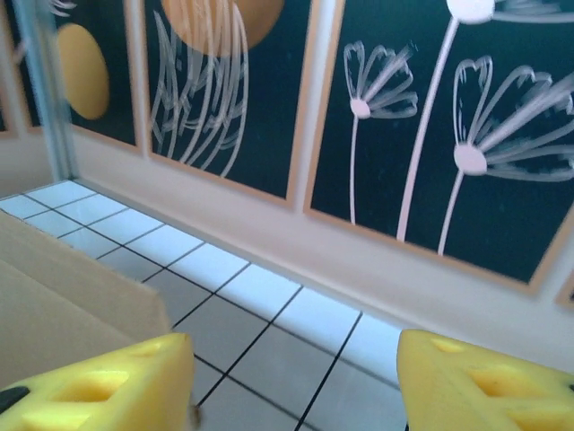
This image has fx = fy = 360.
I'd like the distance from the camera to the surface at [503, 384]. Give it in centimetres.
7.0 centimetres

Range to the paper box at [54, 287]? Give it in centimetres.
20.1 centimetres

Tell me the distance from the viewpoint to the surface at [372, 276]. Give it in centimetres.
54.3 centimetres

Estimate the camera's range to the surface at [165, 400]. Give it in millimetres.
75 millimetres

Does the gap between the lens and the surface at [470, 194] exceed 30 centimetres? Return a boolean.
true

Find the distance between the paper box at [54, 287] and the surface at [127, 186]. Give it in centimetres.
61.7 centimetres

